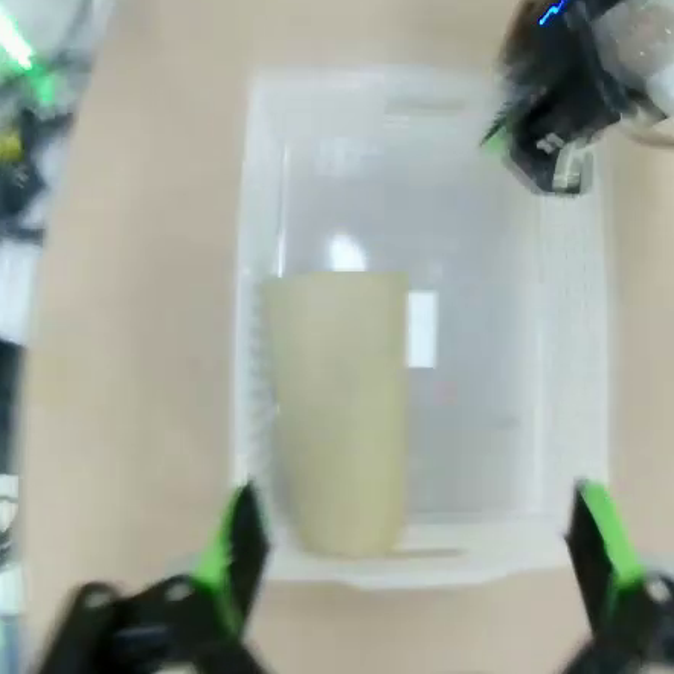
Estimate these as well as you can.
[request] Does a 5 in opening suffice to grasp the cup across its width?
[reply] yes
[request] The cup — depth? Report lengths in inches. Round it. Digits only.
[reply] 11
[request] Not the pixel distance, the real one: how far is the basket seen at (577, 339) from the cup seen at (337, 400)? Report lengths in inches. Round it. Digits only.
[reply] 8
